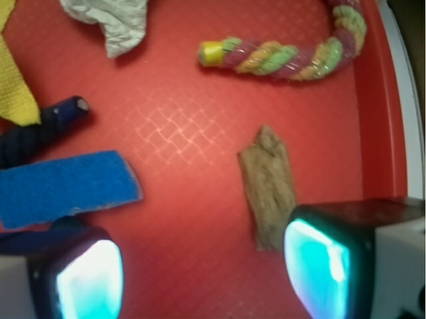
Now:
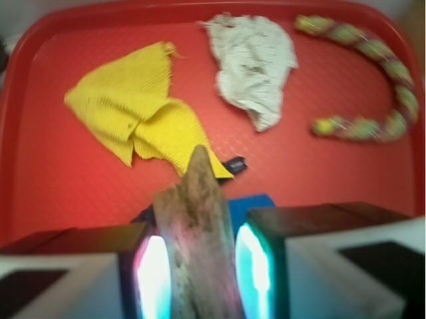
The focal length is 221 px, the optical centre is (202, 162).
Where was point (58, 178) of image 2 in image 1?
out of view
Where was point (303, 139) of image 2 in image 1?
[185, 74]
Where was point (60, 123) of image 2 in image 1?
out of view
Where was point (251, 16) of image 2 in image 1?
out of view
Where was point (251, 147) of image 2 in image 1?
[103, 84]
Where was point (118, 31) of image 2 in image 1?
out of view
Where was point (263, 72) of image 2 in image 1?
out of view
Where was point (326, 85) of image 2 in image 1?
out of view
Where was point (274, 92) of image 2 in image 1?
out of view
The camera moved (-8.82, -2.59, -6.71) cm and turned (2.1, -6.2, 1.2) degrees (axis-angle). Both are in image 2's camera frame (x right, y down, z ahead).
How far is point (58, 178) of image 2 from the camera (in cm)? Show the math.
Match in image 1: out of view, so can't triangulate
Depth by eye ≈ 20.2 cm
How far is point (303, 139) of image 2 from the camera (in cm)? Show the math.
Match in image 1: (185, 74)
Lens distortion: small
Without the rotation = (185, 74) rotated by (-2.1, 6.2, -1.2) degrees = (207, 84)
Shift in x = 207 - 303 = -96 px
Pixels from centre = 207 - 202 = 5 px
Depth = (focal length · move right - pixels from centre · move ahead) / shift = (221 · (-8.82) - 5 · (-6.71)) / (-96) = (-1949.22 - (-33.55)) / (-96) = -1915.67 / (-96) = 20.0 cm
